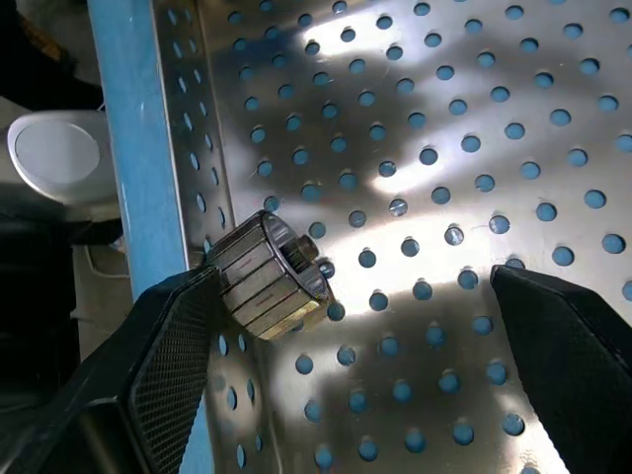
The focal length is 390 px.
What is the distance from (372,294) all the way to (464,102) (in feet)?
0.244

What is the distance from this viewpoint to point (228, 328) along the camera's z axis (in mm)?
114

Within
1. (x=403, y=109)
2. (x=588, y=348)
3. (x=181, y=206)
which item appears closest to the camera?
(x=588, y=348)

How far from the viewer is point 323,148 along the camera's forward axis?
0.464ft

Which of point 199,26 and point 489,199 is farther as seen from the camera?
point 199,26

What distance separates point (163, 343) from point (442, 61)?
0.432 ft

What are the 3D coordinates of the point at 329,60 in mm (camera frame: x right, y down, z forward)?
(7, -68, 149)

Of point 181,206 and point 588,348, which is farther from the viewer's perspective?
point 181,206

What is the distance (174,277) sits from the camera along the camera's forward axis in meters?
0.087

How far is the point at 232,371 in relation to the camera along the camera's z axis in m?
0.111

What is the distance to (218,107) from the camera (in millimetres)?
154

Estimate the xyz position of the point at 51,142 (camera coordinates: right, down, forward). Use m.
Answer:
(-0.209, -0.077, 0.311)

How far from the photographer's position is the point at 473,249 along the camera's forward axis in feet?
0.403

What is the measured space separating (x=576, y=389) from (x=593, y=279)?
62mm

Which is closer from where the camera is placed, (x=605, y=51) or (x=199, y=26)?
(x=605, y=51)

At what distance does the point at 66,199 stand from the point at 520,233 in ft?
1.055

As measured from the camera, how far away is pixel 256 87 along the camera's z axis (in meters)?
0.153

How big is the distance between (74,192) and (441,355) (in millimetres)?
313

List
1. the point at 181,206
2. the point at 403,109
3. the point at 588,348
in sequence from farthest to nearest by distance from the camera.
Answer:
the point at 403,109, the point at 181,206, the point at 588,348

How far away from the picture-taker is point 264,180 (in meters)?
0.143

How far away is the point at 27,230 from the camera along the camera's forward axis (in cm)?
28.3

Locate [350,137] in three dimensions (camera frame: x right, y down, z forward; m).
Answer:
(0.014, -0.036, 0.140)

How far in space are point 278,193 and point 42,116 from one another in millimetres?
278
